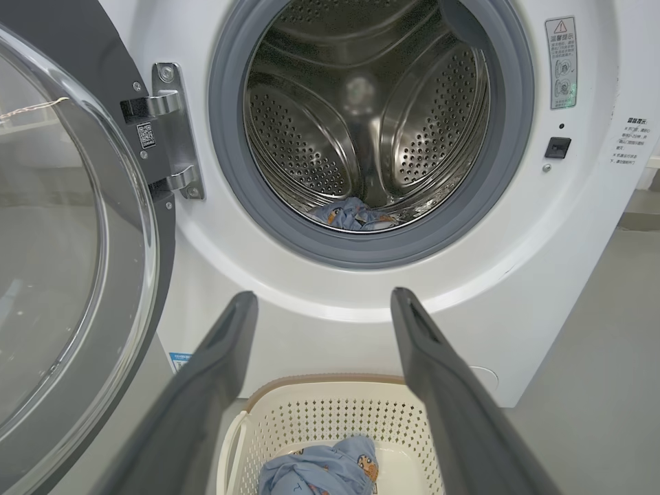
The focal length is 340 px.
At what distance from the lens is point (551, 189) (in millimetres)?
354

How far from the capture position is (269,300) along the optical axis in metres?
0.43

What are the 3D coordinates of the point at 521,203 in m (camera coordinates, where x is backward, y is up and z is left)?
(-0.366, 0.048, -0.211)

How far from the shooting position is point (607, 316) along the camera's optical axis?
0.74m

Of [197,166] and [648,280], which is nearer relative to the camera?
[197,166]

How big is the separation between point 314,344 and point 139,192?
333 millimetres

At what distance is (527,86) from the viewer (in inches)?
11.87

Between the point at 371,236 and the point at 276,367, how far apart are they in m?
0.24

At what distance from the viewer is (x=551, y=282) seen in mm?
399

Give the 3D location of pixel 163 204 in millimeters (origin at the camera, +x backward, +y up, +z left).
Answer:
(-316, 40, 157)

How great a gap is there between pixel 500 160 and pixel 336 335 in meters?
0.29

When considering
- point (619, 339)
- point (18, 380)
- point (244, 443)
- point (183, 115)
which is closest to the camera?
point (18, 380)

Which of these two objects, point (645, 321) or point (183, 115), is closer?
point (183, 115)

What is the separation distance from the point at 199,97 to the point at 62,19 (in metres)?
0.13

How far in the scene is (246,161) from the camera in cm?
35.8

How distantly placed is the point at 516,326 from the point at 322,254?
273 mm

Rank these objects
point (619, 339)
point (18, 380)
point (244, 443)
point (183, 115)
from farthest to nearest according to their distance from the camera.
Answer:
point (619, 339)
point (244, 443)
point (183, 115)
point (18, 380)

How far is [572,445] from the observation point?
0.51 meters

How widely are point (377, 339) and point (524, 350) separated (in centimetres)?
20.9

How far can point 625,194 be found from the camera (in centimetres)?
33.6

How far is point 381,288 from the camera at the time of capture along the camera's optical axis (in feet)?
1.43

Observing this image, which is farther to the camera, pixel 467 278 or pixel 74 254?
pixel 467 278

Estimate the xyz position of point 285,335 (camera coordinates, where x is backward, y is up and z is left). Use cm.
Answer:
(-46.5, -12.2, 6.1)
